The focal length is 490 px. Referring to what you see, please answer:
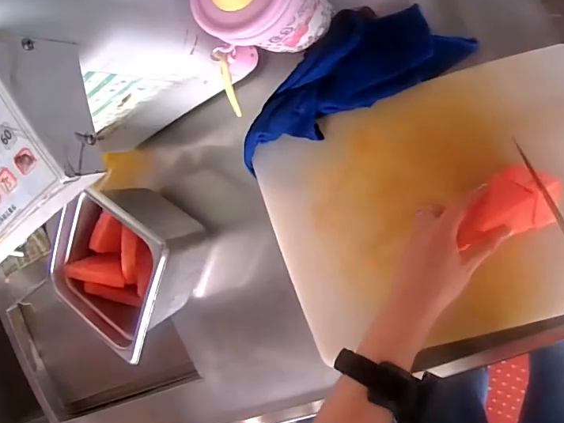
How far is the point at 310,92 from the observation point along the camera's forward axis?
519 millimetres

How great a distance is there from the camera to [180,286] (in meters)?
0.603

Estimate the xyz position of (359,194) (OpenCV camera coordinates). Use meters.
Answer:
(0.084, -0.018, 0.524)

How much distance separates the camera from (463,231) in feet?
1.382

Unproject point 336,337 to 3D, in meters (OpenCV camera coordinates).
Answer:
(0.062, 0.149, 0.561)

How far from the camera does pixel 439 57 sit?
1.582 feet

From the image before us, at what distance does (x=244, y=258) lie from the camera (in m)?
0.703

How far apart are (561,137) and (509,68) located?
0.300 feet

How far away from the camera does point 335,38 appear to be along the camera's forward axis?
0.506 m

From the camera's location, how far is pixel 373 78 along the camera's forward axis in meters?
0.494

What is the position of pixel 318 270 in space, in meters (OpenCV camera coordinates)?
(0.042, 0.068, 0.557)

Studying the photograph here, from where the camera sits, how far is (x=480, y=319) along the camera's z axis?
462mm

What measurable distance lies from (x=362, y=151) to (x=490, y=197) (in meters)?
0.150

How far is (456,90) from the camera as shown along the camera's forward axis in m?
0.470
